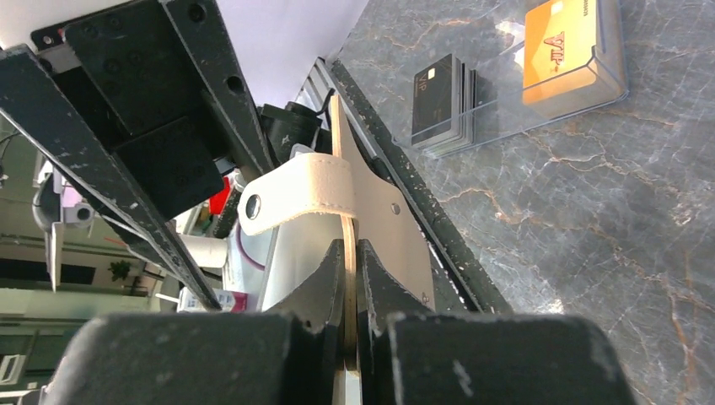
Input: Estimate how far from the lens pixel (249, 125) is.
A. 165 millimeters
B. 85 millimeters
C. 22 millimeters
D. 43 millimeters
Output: A
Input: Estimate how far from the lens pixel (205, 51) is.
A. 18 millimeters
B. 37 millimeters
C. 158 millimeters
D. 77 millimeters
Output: C
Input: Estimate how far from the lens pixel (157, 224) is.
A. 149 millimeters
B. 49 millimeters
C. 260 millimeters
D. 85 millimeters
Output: A
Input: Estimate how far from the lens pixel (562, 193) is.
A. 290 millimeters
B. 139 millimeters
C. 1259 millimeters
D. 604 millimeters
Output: A
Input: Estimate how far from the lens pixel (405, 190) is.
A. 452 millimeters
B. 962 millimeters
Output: A
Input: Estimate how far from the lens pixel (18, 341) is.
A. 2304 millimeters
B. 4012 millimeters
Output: B
